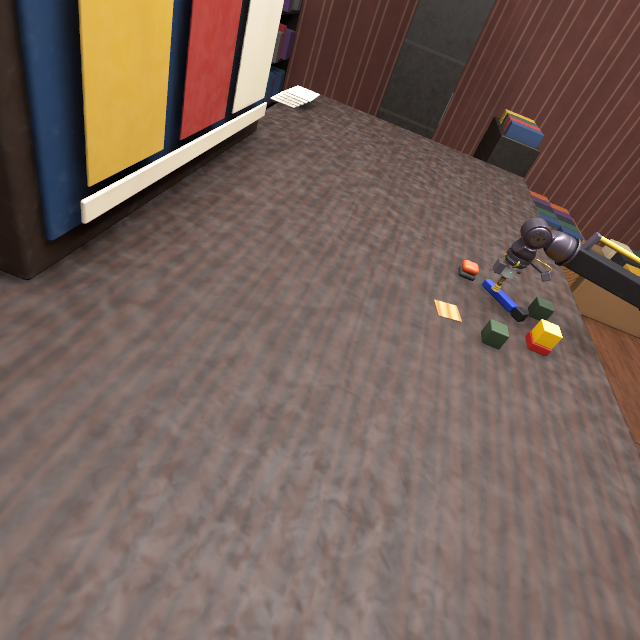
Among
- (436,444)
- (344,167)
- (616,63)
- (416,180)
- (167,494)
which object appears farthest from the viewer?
(616,63)

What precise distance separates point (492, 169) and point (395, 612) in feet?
7.838

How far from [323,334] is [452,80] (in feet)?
9.439

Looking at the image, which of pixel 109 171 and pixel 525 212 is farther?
pixel 525 212

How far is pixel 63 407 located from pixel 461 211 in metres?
1.597

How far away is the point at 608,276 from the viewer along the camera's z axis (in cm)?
112.3

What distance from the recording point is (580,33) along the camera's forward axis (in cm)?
405.3

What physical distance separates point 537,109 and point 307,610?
525.1 centimetres

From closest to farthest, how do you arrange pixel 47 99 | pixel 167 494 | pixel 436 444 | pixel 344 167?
pixel 167 494 → pixel 47 99 → pixel 436 444 → pixel 344 167

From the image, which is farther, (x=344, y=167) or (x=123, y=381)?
(x=344, y=167)

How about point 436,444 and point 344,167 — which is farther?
point 344,167

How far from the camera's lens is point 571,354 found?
1.195 meters

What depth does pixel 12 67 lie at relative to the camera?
0.591 m

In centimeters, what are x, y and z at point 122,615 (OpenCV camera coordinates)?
(-22.4, 33.5, 48.3)

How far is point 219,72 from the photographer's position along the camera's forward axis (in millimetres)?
1099

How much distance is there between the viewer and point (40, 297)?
2.555 feet

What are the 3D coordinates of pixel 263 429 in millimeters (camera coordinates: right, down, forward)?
(-95, 184, 716)

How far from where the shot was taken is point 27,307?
2.473ft

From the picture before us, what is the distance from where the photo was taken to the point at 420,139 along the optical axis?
95.26 inches

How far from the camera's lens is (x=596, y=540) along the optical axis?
0.755 metres

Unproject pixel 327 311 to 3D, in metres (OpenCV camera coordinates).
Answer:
(0.018, -0.020, 1.004)

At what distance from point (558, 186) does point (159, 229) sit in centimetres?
510.5

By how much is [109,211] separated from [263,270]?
36.5 cm
